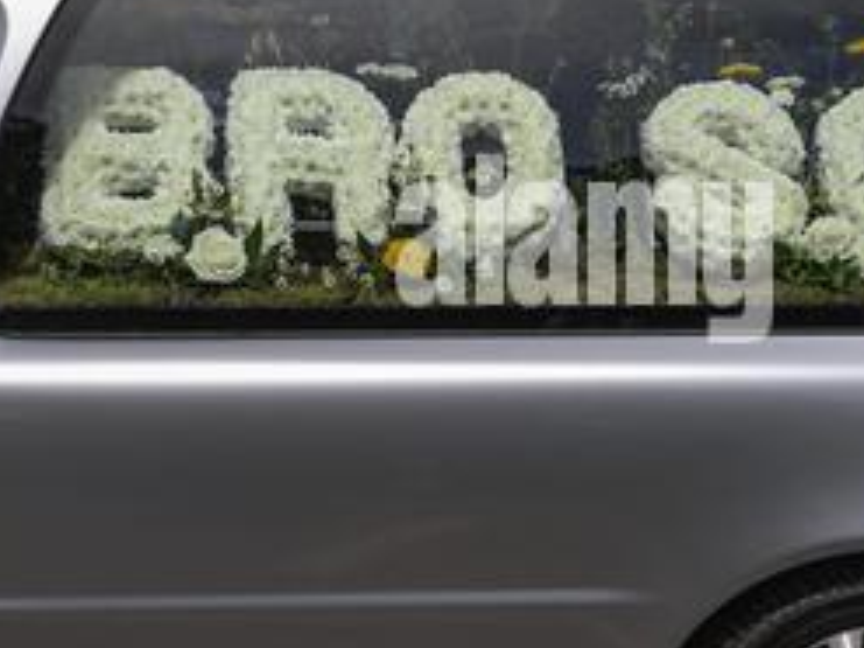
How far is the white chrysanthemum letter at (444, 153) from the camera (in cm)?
330.1
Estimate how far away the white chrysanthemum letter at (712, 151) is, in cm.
334.0
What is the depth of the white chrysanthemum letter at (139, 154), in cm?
322.5
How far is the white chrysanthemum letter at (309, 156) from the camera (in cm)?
327.5
